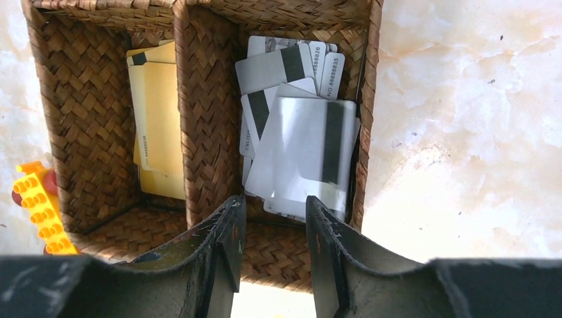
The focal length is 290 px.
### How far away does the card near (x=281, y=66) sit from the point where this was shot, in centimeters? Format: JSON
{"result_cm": 19.6}

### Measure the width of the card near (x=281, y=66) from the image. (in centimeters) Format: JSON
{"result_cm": 2.2}

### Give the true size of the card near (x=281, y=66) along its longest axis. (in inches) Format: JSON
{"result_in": 2.1}

